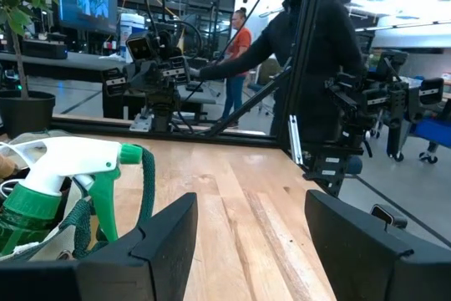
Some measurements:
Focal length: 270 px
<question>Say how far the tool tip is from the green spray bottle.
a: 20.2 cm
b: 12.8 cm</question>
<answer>b: 12.8 cm</answer>
